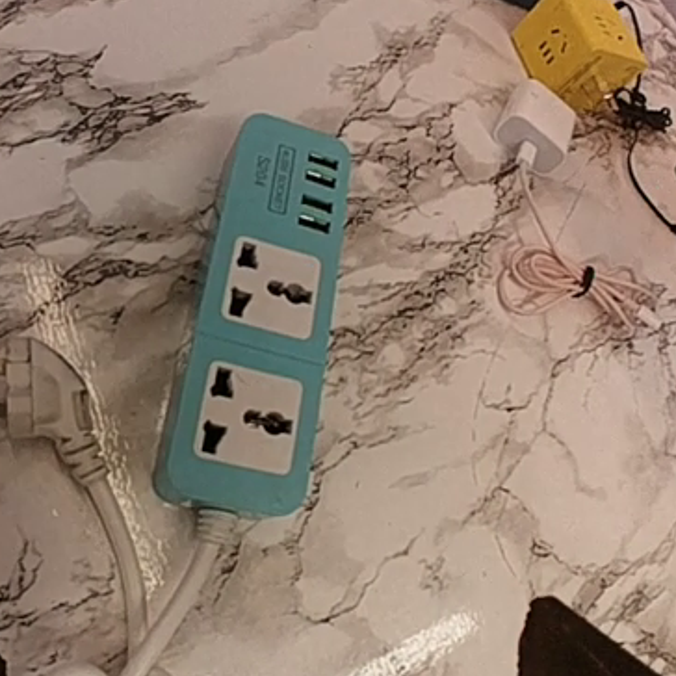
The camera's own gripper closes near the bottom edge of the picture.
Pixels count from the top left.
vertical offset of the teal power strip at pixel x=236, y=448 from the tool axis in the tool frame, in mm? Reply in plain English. The gripper should go 37 millimeters down.
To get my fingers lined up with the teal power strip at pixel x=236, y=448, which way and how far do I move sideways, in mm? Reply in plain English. 6 millimeters left, roughly.
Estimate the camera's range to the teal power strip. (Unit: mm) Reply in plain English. Its depth is about 206 millimeters.
